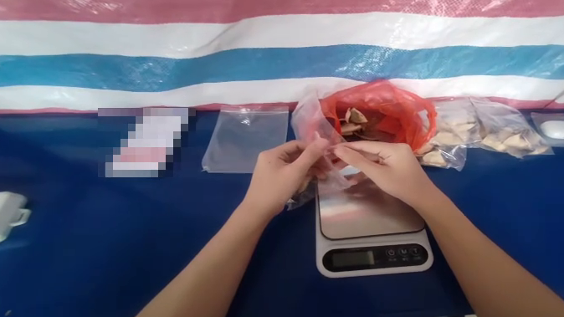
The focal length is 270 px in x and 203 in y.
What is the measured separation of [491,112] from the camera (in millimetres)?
375

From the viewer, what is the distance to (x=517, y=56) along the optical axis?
1.099 feet

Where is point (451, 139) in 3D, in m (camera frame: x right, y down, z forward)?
(0.267, -0.039, 0.371)

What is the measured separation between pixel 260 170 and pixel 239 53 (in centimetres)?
23.3

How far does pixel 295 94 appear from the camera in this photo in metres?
0.461

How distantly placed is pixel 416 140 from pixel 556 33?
11.50 inches

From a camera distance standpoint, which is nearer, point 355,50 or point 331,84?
point 355,50

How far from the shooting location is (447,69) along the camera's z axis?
0.367 meters

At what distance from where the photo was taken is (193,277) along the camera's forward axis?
0.913 ft

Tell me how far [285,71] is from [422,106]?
228 mm

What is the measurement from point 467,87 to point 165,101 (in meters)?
0.541

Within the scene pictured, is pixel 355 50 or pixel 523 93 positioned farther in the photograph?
pixel 523 93

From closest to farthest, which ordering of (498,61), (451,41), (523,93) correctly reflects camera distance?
(451,41), (498,61), (523,93)

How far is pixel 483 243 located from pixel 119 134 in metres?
0.561

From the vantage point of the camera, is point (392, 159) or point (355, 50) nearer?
point (392, 159)

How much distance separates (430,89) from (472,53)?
0.330 feet

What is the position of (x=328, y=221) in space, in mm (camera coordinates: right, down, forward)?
(57, 99, 321)

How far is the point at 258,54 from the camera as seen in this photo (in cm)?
39.4

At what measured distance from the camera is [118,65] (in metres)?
0.426

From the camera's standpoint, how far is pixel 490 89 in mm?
417

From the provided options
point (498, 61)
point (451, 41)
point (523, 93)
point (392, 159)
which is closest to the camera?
point (392, 159)

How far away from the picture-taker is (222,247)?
0.929ft

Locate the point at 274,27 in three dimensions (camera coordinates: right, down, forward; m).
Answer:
(-0.010, -0.221, 0.334)
